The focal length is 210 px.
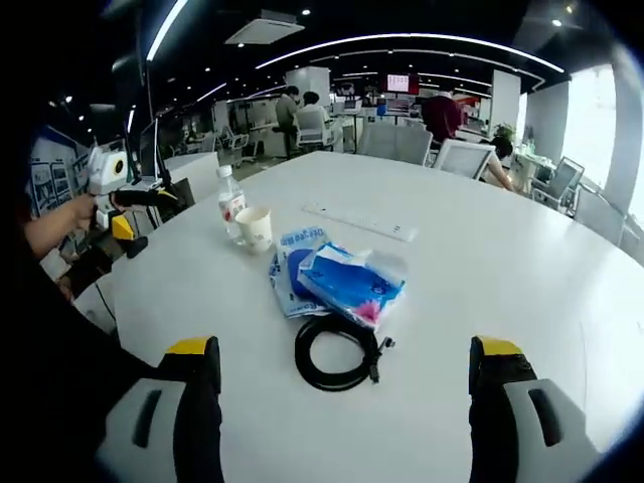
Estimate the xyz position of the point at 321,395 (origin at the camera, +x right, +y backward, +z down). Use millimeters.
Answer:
(-23, -211, 186)

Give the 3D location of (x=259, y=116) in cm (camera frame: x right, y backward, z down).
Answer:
(-196.4, -419.6, -308.4)

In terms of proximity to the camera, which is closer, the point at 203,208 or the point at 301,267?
the point at 301,267

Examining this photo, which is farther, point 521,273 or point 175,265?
point 175,265

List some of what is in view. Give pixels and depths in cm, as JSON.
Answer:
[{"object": "long white strip", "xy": [360, 223], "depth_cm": 51.4}, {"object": "bottle", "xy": [230, 209], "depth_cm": 40.0}]

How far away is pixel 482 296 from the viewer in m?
0.32

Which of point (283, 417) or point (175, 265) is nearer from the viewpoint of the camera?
point (283, 417)

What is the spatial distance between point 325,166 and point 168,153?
501.5 centimetres

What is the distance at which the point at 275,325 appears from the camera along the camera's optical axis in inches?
11.64

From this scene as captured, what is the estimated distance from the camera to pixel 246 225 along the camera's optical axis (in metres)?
0.38

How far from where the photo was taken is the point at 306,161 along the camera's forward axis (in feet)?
3.31

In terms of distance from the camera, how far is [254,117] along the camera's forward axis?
4.22 meters

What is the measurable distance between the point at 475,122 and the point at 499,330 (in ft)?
17.59

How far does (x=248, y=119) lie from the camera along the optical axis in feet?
14.04

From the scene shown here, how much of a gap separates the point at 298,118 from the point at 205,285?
3281 mm

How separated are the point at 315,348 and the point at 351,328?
0.06 m

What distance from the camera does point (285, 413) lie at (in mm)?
190

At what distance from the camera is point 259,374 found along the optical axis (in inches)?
9.06
